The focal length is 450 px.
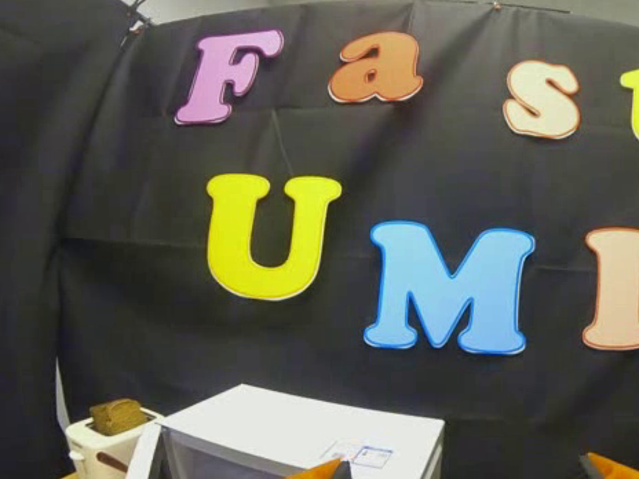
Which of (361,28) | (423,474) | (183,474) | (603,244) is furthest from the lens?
(361,28)

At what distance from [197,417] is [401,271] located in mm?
532

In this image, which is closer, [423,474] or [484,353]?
[423,474]

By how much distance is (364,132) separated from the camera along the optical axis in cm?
98.5

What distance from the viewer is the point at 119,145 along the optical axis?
117.4 centimetres

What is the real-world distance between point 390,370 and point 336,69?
0.81 m

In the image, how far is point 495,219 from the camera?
2.896ft

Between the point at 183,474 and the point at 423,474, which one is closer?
the point at 423,474

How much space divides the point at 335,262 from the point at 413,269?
173 mm

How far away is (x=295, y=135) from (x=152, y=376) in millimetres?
768

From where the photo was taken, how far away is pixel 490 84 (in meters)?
0.92

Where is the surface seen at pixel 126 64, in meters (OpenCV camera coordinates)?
(-0.676, -0.636, 1.236)

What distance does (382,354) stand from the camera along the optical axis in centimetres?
91.7

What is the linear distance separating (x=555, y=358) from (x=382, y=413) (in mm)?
407

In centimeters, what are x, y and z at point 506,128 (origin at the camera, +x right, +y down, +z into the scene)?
(39.9, -29.2, 89.8)

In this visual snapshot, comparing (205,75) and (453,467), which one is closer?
(453,467)

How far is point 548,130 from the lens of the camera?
87.5 centimetres

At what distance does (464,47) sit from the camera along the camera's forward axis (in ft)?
3.12

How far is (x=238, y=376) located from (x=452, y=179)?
0.71m

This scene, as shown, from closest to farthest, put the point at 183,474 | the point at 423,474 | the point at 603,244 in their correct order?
the point at 423,474 < the point at 183,474 < the point at 603,244

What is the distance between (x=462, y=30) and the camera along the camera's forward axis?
3.143 ft

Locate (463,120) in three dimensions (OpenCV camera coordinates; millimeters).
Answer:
(307, -311, 928)

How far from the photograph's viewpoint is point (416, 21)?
3.259 ft
